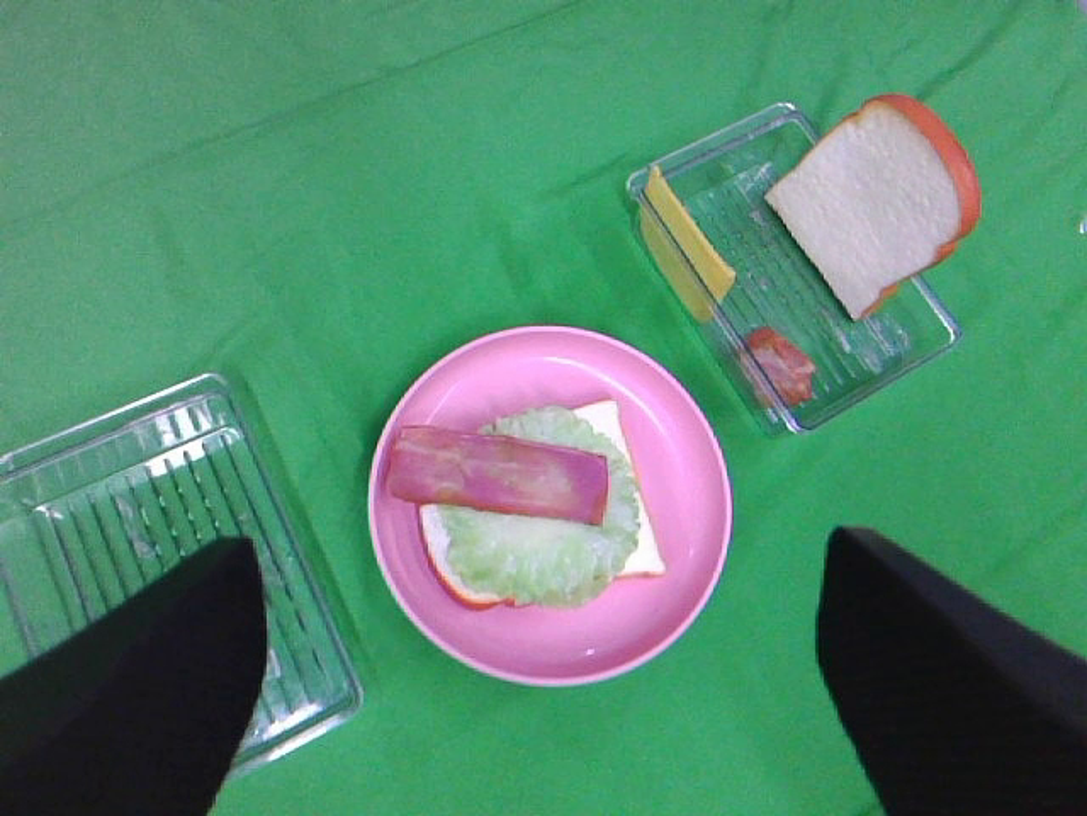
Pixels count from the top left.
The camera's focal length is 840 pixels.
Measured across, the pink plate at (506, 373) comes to 20.8 cm.
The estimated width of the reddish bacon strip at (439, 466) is 4.2 cm.
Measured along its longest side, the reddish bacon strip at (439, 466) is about 12.4 cm.
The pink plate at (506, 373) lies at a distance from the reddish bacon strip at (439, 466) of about 7.5 cm.
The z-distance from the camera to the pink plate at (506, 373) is 51.5 cm.
